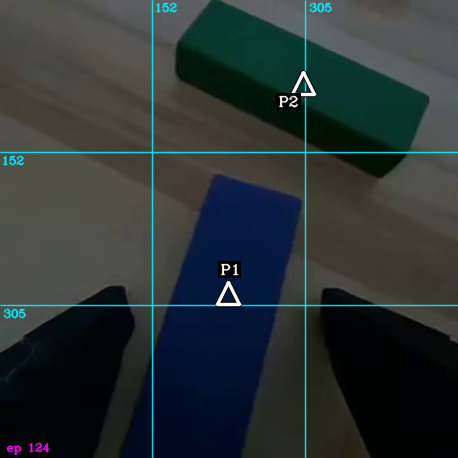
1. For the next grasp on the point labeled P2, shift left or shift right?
right
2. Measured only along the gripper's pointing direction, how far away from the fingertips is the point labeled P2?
2.3 centimetres
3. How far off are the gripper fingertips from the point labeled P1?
2.2 centimetres
